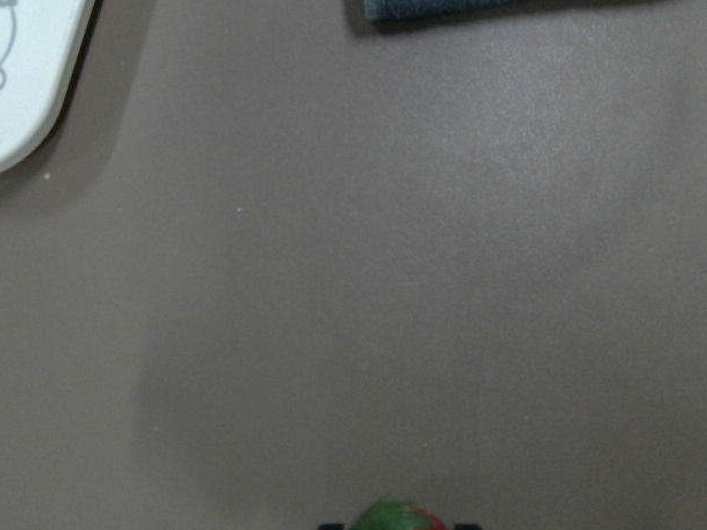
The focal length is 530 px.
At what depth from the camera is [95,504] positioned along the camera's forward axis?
0.170 m

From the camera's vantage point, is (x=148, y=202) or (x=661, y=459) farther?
(x=148, y=202)

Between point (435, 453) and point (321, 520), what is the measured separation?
0.134ft

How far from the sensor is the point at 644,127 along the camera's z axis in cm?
17.8

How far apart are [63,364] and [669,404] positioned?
0.642 ft

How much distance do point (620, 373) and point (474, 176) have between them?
0.078 meters

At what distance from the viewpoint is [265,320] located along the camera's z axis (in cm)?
17.6

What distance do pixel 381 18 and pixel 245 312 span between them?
0.369 ft

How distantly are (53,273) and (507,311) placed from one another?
155mm

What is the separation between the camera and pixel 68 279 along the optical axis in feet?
0.600

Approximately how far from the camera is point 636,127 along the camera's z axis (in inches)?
7.00

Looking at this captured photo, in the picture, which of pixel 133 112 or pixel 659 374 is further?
pixel 133 112

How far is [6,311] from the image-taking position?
0.183m

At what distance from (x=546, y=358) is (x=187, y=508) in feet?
0.404

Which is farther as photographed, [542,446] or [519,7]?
[519,7]

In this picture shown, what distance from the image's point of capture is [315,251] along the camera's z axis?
179mm

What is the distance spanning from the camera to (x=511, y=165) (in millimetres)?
179

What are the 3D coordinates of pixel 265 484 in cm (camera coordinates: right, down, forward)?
(-2.8, 6.9, 16.7)

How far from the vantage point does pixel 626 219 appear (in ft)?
0.568

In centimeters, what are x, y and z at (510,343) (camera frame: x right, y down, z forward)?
(5.0, 2.5, 16.9)

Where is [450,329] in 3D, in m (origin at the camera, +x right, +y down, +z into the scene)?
(0.031, 0.021, 0.171)
